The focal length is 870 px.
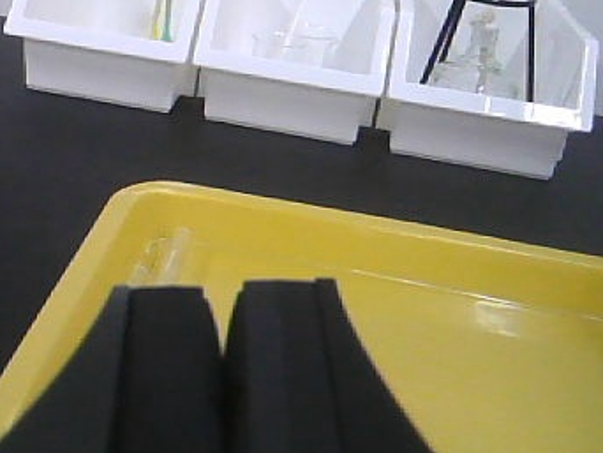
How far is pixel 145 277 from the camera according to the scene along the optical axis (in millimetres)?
481

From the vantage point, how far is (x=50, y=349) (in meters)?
0.365

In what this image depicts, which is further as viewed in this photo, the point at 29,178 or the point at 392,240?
the point at 29,178

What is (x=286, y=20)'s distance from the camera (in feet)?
2.859

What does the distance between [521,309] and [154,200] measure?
22.2cm

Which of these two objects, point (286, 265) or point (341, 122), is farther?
point (341, 122)

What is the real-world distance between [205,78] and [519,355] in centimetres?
34.6

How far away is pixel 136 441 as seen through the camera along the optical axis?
0.088m

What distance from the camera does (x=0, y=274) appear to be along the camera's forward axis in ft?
1.518

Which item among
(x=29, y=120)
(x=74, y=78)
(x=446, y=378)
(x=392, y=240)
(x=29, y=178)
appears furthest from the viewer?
(x=74, y=78)

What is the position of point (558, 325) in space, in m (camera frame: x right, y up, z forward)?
(0.144, -0.054, 0.517)

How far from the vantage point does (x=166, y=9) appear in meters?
0.759

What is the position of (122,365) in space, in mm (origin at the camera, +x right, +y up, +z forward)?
(-20, -15, 96)

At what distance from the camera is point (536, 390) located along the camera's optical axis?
45.9 cm

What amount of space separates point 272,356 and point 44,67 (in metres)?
0.658

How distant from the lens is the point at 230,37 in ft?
2.454

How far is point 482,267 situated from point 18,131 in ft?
1.144

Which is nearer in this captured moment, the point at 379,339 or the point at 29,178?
the point at 379,339

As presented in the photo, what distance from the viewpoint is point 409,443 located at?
87mm

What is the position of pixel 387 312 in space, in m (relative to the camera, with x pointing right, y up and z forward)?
(0.047, -0.047, 0.497)

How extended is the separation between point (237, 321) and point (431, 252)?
426 millimetres

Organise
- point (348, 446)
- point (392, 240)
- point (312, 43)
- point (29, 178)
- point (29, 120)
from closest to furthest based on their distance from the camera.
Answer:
point (348, 446)
point (392, 240)
point (29, 178)
point (29, 120)
point (312, 43)

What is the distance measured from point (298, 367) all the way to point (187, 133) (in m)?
0.605
